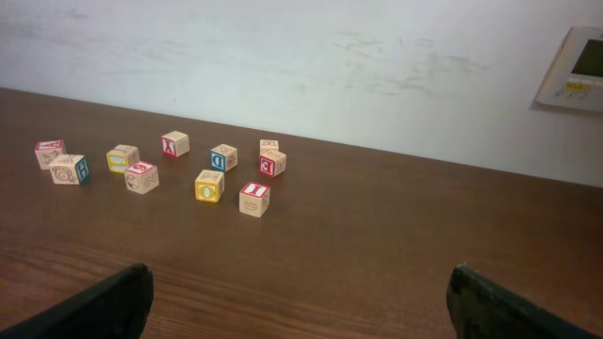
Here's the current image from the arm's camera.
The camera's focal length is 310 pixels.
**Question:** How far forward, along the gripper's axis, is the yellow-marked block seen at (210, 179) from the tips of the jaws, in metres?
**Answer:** Around 0.283 metres.

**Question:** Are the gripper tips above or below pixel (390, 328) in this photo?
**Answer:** Above.

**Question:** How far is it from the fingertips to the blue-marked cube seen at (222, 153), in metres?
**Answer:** Around 0.391 metres.

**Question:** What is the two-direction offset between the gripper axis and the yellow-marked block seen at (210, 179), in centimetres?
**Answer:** Left by 11.7 centimetres, then down by 10.7 centimetres.

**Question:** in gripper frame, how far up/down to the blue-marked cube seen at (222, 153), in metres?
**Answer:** Down by 0.101 metres.

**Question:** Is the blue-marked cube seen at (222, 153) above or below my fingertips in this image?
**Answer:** Above.

